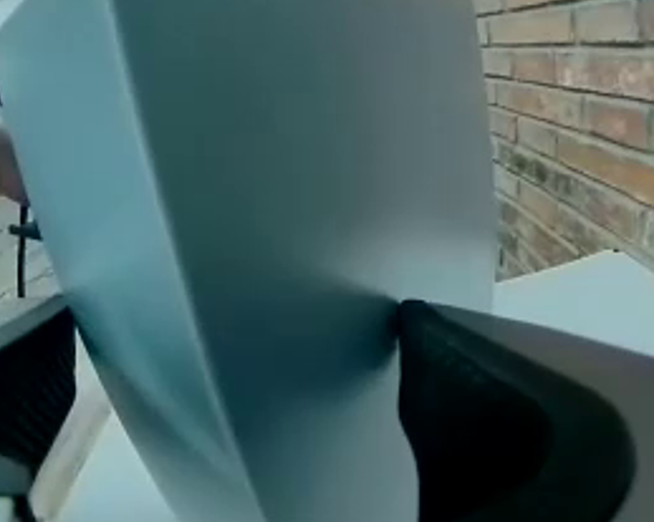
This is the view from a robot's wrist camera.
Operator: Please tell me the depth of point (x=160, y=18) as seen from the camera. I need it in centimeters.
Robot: I'd say 4.7 centimeters.
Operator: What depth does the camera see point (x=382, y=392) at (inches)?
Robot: Point (x=382, y=392) sits about 4.9 inches away.
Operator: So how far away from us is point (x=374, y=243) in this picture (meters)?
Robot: I'd estimate 0.103 meters.
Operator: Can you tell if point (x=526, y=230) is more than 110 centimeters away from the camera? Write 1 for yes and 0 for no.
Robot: 0
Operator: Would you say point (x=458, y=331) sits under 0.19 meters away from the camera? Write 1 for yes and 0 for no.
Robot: 1
